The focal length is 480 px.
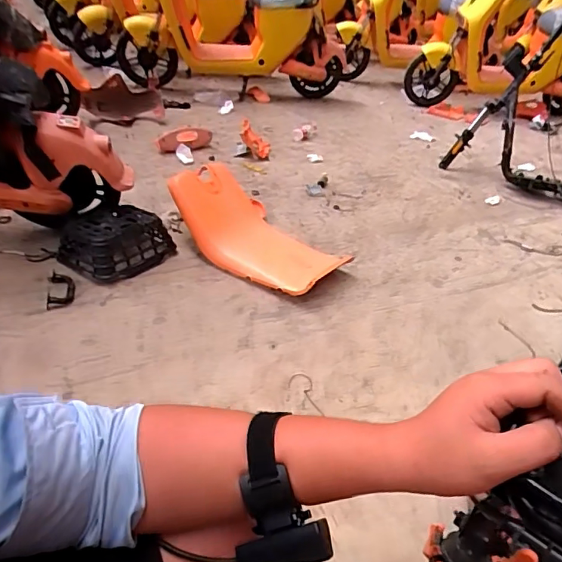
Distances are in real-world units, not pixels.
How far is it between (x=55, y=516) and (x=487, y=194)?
8.690ft

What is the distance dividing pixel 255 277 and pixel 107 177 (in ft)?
1.93

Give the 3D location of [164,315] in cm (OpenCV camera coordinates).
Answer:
(-35.3, 11.0, 147.2)

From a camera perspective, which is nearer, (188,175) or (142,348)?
(142,348)

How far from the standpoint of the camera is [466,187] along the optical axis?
103.05 inches

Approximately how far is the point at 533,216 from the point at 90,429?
2.52 meters

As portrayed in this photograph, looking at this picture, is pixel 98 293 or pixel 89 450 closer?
pixel 89 450

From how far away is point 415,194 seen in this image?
8.194ft

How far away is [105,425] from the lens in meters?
0.37

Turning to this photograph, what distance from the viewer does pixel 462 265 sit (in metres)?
1.93

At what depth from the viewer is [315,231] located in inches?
80.05

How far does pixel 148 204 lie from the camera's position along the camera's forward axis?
7.073ft

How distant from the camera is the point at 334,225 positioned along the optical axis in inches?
82.33

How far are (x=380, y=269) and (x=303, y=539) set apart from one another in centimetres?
154.9

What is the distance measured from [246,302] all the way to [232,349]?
24.2 cm

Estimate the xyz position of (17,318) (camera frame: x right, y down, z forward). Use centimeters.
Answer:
(-74.7, 11.2, 138.7)

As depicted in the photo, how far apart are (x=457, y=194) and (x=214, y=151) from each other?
133.6 centimetres

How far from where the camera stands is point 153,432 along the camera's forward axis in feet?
1.21

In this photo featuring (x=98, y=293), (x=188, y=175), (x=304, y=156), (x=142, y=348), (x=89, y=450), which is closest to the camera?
(x=89, y=450)

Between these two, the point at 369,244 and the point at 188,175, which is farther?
the point at 369,244

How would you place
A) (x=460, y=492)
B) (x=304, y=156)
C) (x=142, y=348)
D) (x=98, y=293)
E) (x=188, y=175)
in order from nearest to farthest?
1. (x=460, y=492)
2. (x=142, y=348)
3. (x=98, y=293)
4. (x=188, y=175)
5. (x=304, y=156)

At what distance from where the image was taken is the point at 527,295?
69.25 inches

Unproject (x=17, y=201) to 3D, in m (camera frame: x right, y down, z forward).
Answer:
(-0.829, -0.240, 1.579)
